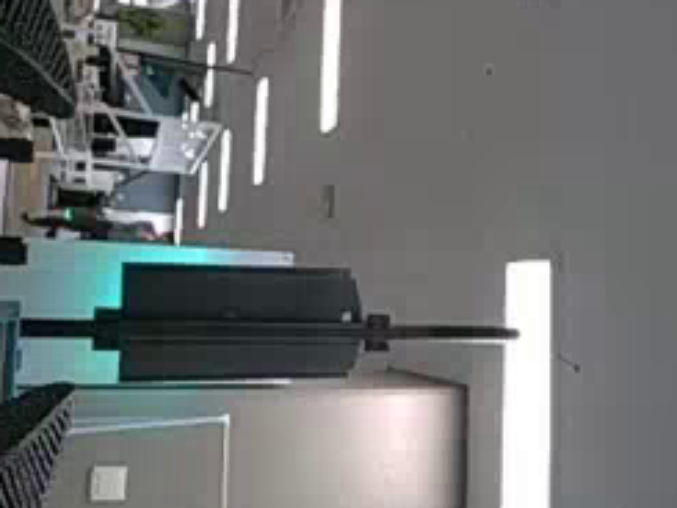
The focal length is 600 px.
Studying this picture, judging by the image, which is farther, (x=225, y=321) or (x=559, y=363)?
(x=559, y=363)

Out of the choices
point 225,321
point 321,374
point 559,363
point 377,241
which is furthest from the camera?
point 377,241

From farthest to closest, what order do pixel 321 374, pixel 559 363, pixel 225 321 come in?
pixel 559 363
pixel 321 374
pixel 225 321

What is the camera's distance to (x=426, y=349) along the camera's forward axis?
121.56 inches

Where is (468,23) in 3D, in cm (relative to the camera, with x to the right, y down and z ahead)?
(63.4, -113.4, 295.9)

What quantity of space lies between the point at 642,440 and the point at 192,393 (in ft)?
5.155

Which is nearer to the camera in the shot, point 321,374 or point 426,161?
point 321,374

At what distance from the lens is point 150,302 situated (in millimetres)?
1603

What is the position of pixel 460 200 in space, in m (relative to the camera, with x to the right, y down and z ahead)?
(0.575, -0.257, 2.885)

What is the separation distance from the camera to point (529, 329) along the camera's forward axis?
7.561 ft

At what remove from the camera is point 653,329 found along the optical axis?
1864 millimetres

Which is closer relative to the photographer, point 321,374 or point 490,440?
point 321,374

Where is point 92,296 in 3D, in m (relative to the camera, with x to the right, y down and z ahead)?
(-0.953, 0.166, 2.269)

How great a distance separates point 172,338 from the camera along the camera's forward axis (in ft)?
5.211

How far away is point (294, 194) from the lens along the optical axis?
5128 mm

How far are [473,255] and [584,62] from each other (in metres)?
0.925

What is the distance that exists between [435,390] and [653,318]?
1.075 metres

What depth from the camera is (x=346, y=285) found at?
1865 mm

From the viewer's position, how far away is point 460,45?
3007 mm

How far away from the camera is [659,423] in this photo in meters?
1.817

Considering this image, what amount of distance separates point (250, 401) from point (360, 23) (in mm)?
2874

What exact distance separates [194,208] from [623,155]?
5500 mm

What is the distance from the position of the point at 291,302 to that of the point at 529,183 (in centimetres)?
122.1
